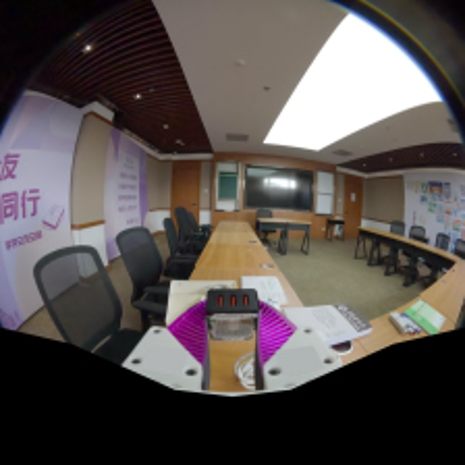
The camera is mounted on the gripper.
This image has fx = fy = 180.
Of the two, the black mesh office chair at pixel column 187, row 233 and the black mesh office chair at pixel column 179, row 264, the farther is the black mesh office chair at pixel column 187, row 233.
